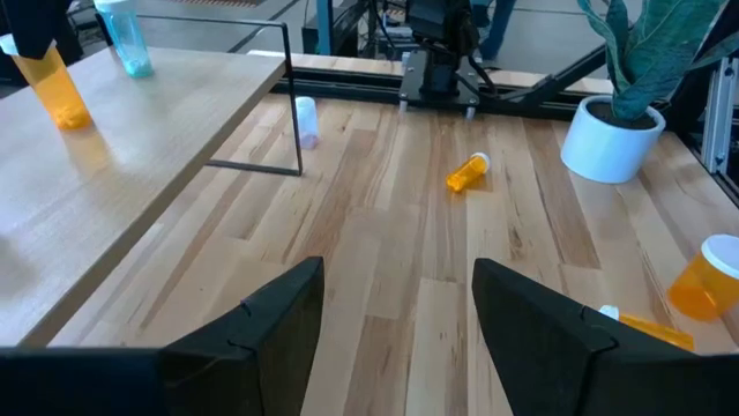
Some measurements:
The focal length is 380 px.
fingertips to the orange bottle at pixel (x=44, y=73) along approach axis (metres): 0.17
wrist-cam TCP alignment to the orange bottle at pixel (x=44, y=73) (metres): left: 0.23 / up: 0.06
